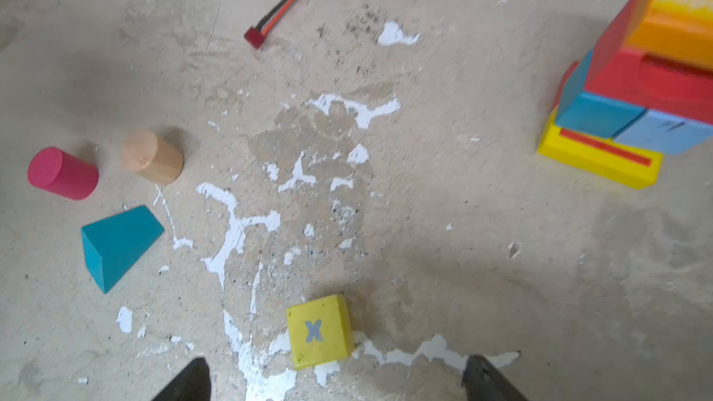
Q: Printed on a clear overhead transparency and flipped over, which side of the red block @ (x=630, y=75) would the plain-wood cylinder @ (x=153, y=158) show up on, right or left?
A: right
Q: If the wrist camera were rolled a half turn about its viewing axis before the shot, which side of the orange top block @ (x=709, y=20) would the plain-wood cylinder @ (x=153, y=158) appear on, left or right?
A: right
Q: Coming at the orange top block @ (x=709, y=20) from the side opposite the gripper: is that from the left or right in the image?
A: right
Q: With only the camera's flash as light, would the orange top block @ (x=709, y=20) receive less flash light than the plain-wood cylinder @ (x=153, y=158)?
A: no
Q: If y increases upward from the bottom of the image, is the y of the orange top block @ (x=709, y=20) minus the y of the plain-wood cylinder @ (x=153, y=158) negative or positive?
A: positive
